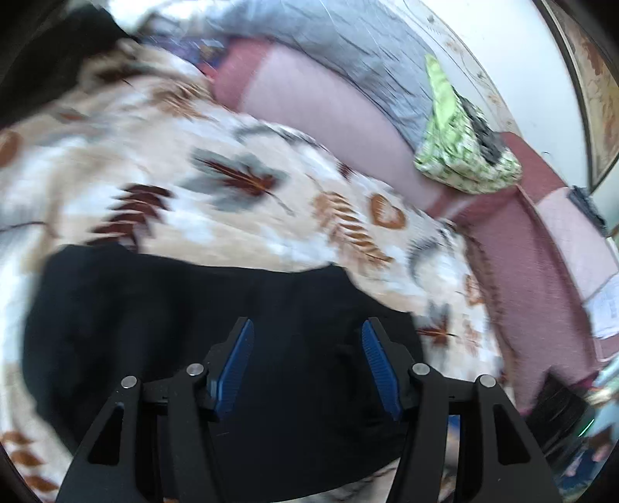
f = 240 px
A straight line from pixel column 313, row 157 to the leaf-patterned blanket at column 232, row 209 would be 25.1 cm long.
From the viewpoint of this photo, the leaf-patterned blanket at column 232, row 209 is 25.4 cm away.
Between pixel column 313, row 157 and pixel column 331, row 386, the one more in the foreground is pixel column 331, row 386.
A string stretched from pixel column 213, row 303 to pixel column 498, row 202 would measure 95.3 cm.
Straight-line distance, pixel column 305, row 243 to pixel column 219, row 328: 15.6 cm.
